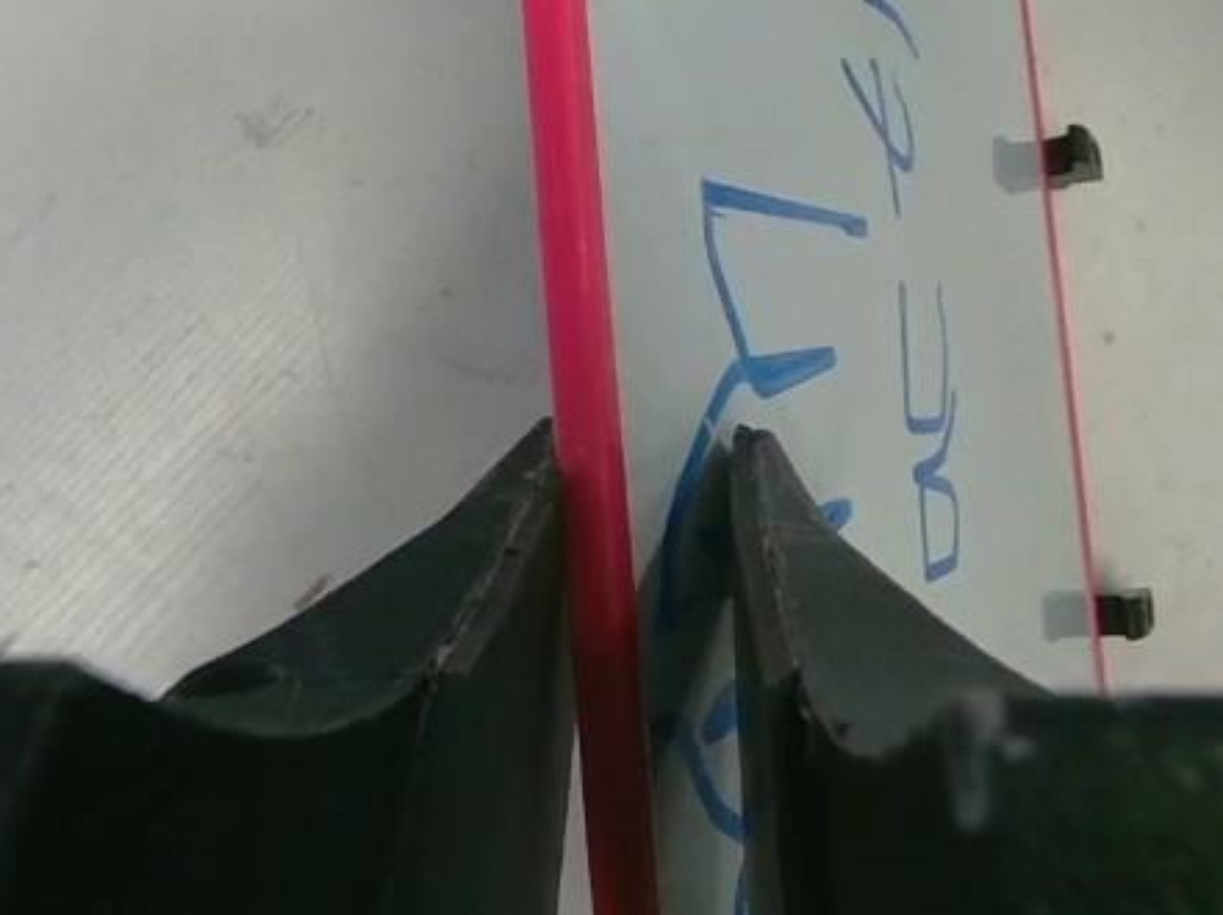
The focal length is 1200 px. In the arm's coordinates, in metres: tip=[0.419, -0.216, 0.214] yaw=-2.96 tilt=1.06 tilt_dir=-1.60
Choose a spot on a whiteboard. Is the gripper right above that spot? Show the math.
Whiteboard: pixel (813, 225)
Where the gripper would land: (656, 453)
Gap right in the image ≈ 0.035 m
Gap up in the image ≈ 0.037 m
Image right, in the arm's axes = (cos(yaw), sin(yaw)) = (cos(-2.96), sin(-2.96)) = (-0.984, -0.181)
Image up, in the arm's axes = (-sin(yaw), cos(yaw)) = (0.181, -0.984)
Move = gap right × image right + gap up × image up = 0.035 × (-0.984, -0.181) + 0.037 × (0.181, -0.984) = (-0.028, -0.043) m
Target = tip + move = (0.419, -0.216) + (-0.028, -0.043) = (0.391, -0.259) m
Distance to move = √((-0.028)² + (-0.043)²) = 0.051 m
Lined up (within 0.02 m)? 0.051 ≥ 0.02, so no
